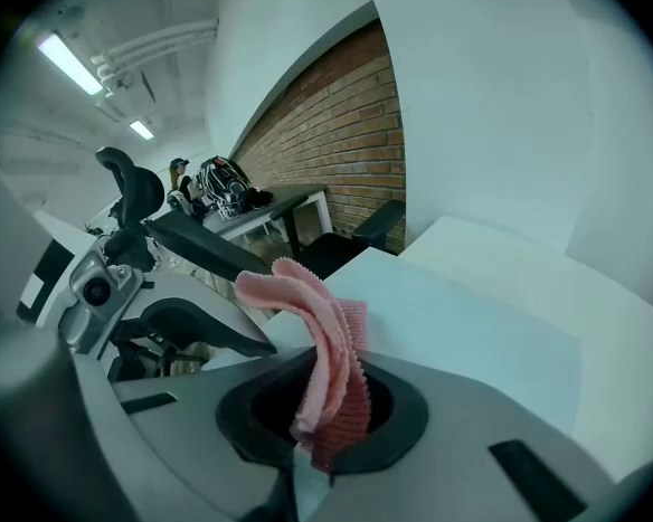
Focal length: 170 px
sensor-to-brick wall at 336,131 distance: 74 cm
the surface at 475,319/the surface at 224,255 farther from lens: the surface at 224,255
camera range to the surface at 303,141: 98 cm
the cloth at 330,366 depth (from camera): 9 cm
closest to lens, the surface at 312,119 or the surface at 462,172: the surface at 462,172
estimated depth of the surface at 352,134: 68 cm
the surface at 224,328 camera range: 10 cm
